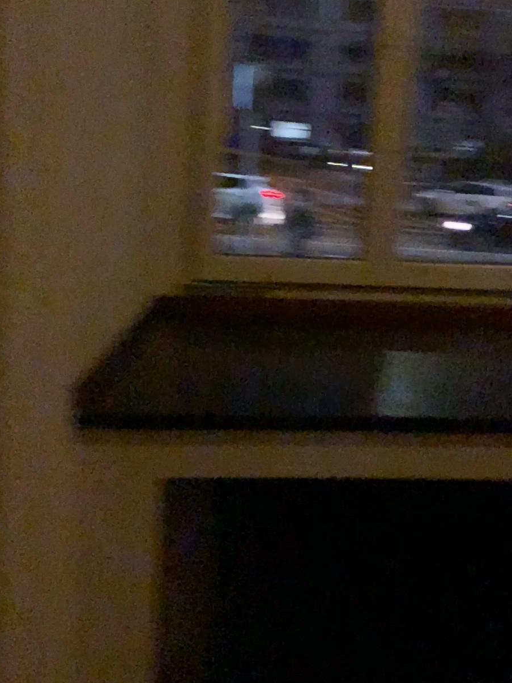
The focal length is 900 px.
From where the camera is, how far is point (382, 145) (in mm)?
2632

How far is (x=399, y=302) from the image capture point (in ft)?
8.94

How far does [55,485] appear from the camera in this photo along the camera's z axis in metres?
1.67

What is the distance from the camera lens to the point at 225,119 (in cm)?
259

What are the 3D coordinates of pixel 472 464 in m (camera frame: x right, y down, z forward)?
(0.43, 0.25, 1.81)

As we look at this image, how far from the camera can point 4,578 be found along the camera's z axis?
1.46 metres

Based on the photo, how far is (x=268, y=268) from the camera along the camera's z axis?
2672 millimetres

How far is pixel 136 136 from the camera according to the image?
243cm

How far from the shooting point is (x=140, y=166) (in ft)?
8.11

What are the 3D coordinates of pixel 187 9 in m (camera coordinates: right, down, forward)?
(-0.19, -0.93, 2.49)

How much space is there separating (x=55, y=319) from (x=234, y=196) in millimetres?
1108

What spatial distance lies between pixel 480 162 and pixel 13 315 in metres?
1.76

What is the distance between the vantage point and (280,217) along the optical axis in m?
2.65

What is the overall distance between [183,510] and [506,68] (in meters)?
1.63

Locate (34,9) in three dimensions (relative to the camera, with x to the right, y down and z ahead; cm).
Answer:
(-32, -48, 130)

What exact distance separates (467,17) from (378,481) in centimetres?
148
